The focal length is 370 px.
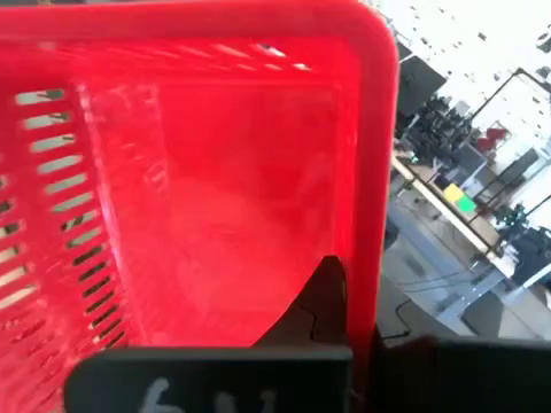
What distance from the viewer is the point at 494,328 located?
3.580m

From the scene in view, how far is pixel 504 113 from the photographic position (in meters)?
3.327

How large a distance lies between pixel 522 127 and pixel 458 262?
1489 mm

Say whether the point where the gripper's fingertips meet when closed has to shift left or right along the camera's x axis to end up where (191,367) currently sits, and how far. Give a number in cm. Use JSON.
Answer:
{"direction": "left", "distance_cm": 2.6}

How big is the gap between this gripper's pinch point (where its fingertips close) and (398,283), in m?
3.344

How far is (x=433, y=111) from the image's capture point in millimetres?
3470

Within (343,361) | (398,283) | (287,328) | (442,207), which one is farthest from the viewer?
(398,283)

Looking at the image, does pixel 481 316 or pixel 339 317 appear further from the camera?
pixel 481 316

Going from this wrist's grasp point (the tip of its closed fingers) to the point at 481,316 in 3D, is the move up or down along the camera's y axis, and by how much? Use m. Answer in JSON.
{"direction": "down", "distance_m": 1.094}

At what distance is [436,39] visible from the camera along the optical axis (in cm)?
353.7

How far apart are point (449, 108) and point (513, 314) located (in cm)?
242.7

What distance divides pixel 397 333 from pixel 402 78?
364.5 cm

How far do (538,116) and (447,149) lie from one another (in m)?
0.844

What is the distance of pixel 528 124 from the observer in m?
3.252

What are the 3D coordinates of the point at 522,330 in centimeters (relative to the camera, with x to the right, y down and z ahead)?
(269.1, 135.6, 384.8)

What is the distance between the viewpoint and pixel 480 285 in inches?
102.68

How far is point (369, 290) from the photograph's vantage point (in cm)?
6.6

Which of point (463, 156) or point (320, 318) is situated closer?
point (320, 318)

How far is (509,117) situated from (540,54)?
0.617 meters

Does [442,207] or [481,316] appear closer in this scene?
[442,207]

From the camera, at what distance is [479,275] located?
265.6 cm

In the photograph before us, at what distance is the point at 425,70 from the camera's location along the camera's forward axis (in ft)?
10.620

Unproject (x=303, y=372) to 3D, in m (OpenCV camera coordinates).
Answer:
(0.003, 0.016, 0.035)

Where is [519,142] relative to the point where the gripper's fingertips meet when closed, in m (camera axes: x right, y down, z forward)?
(2.239, -0.609, 3.175)

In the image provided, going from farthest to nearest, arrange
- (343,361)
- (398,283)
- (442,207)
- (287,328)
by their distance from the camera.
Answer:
1. (398,283)
2. (442,207)
3. (287,328)
4. (343,361)

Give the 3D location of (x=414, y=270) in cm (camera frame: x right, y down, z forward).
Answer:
(127.9, 58.3, 332.8)

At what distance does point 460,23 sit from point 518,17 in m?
0.490
